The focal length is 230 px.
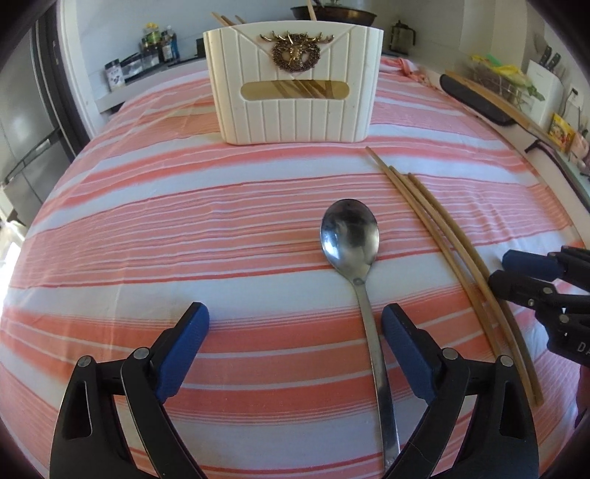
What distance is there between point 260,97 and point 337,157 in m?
0.089

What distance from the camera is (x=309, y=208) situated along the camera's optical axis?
156 millimetres

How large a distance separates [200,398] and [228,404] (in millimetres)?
15

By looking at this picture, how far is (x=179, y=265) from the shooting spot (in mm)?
131

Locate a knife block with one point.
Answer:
[545,74]

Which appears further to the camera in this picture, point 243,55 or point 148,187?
point 148,187

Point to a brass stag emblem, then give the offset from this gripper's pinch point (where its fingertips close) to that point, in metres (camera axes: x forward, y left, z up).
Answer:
(295,50), offset (0.002, -0.002, 0.189)

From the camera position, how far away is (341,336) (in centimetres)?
10.6

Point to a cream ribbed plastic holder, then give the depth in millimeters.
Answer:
(295, 85), 162 millimeters

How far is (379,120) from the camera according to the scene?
247mm

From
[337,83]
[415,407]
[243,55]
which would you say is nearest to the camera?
[415,407]

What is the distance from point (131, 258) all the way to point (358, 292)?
0.154m

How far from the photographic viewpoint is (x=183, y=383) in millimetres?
90

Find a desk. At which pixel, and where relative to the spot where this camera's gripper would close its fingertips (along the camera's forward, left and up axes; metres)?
(110, 228), offset (0.021, 0.158, 0.048)

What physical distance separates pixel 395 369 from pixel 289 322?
2.38 inches

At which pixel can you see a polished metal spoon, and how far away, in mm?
(350, 235), 123 mm

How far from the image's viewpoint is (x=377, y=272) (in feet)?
0.413

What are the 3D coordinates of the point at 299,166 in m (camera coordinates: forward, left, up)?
(0.185, -0.006, 0.066)

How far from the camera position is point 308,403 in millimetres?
86

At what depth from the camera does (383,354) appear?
0.098 metres

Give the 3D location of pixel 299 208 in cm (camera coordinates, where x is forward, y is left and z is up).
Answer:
(15.6, -0.4, 2.4)

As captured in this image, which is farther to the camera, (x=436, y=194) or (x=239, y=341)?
(x=436, y=194)
